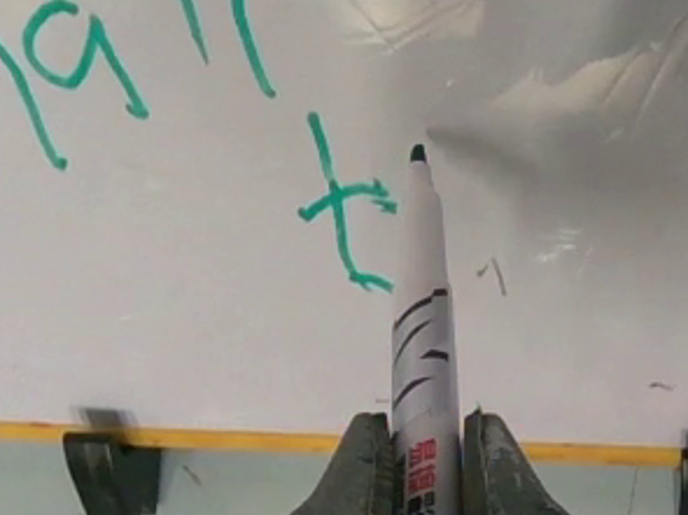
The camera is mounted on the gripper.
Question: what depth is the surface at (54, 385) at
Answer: It's about 26.8 centimeters away.

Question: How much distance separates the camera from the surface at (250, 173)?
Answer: The depth is 21.9 centimeters.

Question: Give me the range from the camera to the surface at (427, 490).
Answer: Looks like 11.5 centimeters.

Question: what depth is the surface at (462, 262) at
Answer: About 22.2 centimeters.

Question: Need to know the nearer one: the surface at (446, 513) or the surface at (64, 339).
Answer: The nearer one is the surface at (446, 513).

